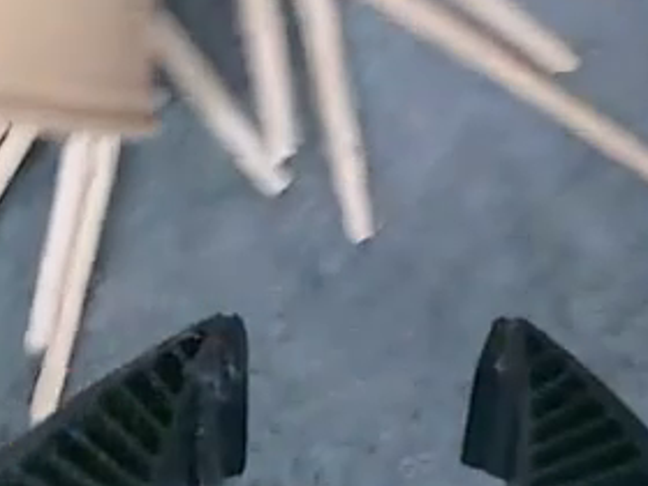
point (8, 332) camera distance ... 24.6 cm
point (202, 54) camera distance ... 23.9 cm
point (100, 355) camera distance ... 25.3 cm
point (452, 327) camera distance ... 27.3 cm
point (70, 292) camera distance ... 24.4 cm
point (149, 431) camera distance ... 11.1 cm
